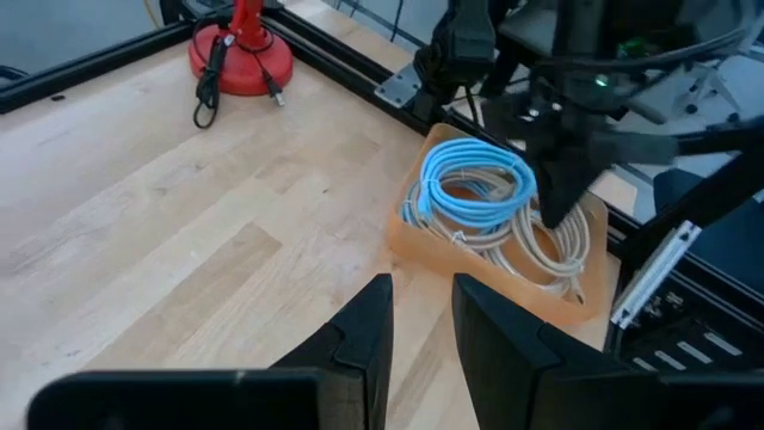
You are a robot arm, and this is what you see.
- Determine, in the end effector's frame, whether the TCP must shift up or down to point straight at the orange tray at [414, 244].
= Down
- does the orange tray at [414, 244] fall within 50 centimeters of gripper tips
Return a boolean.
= True
